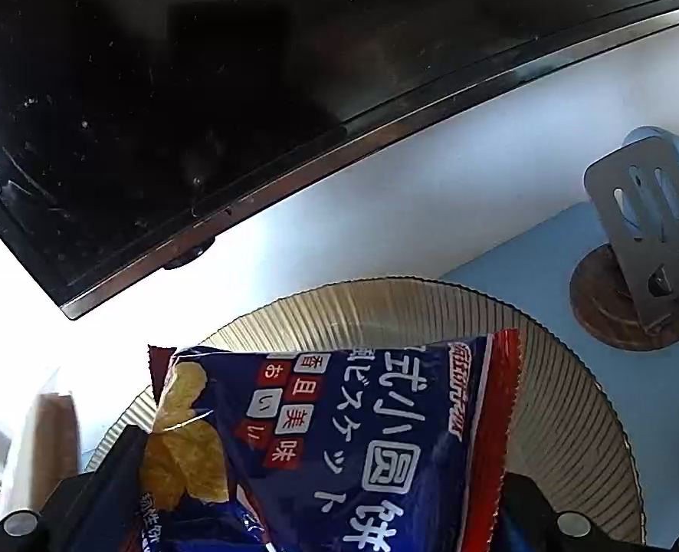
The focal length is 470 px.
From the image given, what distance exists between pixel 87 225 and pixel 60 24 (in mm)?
76

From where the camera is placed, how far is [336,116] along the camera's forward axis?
16.6 cm

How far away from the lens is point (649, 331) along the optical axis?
20.6 centimetres

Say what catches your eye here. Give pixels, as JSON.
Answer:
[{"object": "ribbed amber plate", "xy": [582, 399]}]

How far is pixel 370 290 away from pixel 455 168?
115 mm

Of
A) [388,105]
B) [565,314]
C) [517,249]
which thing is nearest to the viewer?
[388,105]

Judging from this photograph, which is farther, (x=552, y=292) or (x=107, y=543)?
(x=552, y=292)

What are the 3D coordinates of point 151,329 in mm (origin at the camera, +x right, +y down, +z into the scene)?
(-126, 35, 302)

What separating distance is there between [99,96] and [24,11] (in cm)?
4.5

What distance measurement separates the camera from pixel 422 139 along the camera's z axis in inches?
10.58

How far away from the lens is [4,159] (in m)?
0.14

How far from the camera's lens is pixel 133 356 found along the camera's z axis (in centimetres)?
30.9

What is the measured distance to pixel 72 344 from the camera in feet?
0.97

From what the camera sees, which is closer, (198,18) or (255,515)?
(255,515)

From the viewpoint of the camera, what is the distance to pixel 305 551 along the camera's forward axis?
72 millimetres

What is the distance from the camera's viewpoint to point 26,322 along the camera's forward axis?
279mm

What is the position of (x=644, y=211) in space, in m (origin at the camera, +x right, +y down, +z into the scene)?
(0.150, -0.034, 0.198)
